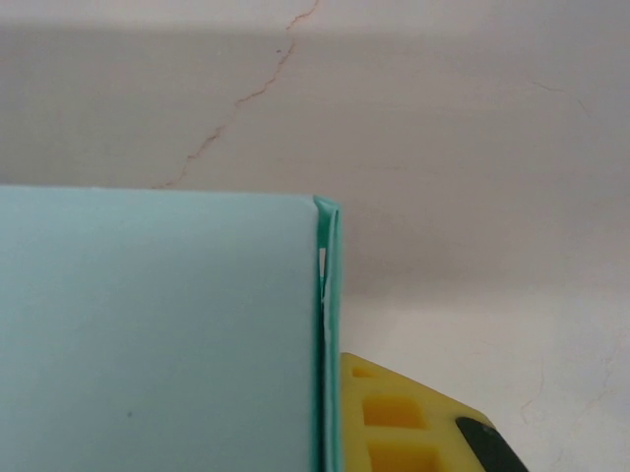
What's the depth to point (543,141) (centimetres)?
14.6 cm

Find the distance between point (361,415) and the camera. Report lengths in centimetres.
6.5 cm

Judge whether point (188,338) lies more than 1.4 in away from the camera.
yes

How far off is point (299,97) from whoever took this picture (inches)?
5.8 in

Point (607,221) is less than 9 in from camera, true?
yes

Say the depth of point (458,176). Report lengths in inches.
5.8 in

